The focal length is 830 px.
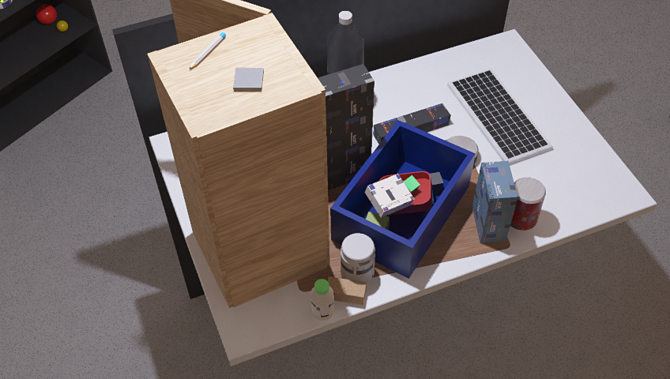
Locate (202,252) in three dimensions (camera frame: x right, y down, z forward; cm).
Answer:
(-29.5, 14.0, 184.3)

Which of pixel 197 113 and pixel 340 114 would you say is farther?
pixel 340 114

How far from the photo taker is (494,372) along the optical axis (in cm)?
262.8

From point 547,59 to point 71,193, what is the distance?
2016 mm

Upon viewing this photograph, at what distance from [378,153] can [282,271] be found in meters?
0.350

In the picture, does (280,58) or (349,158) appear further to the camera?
(349,158)

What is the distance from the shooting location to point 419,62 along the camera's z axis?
2220 millimetres

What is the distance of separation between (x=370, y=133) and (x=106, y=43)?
6.915ft

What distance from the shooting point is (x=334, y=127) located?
70.54 inches

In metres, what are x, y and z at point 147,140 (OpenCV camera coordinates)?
(-0.491, -0.129, 2.163)

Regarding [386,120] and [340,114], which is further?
[386,120]

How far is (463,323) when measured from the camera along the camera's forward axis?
8.980ft

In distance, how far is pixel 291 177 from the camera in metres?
1.524

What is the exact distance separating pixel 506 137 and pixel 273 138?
80.7 centimetres

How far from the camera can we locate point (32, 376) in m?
2.635

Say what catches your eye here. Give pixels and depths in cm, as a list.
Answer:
- tile [248,79]: 140.1 cm
- pencil [208,50]: 144.6 cm

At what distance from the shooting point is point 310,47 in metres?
2.143

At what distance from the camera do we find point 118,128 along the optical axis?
3.288 metres
